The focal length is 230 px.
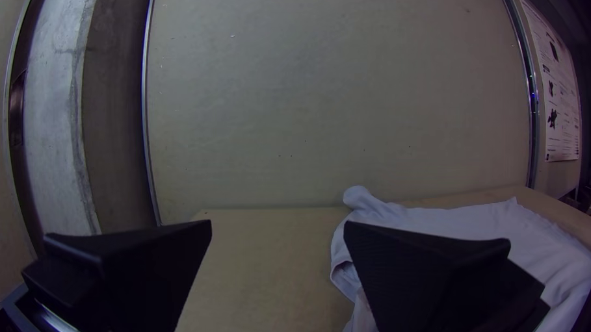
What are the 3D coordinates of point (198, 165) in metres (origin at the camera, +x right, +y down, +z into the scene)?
(-0.265, -0.002, 0.579)

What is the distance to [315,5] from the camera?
0.502 meters

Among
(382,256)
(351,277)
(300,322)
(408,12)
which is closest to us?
(382,256)

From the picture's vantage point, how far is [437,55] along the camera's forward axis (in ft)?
1.725

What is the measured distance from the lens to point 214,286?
0.284 metres

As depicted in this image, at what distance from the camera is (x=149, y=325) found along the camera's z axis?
4.4cm

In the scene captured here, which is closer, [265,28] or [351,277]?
[351,277]

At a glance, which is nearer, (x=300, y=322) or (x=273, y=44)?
(x=300, y=322)

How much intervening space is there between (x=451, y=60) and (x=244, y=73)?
638mm

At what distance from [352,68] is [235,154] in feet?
1.260

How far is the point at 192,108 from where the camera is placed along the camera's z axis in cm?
54.9

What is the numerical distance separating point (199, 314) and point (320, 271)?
19.7 cm

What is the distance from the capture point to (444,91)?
1.788 ft

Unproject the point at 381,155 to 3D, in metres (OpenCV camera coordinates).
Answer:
(0.232, -0.028, 0.578)

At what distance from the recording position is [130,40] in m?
0.462

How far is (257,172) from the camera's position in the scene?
1.917ft

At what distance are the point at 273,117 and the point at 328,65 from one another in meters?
0.199

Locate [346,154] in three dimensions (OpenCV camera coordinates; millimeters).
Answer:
(132, -29, 578)

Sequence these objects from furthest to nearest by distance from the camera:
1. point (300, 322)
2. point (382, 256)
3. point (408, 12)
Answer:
point (408, 12)
point (300, 322)
point (382, 256)

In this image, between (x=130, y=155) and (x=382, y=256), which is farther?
(x=130, y=155)

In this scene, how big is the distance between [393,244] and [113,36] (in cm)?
73.8

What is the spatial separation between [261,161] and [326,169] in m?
0.170

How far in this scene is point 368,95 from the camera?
1.804ft
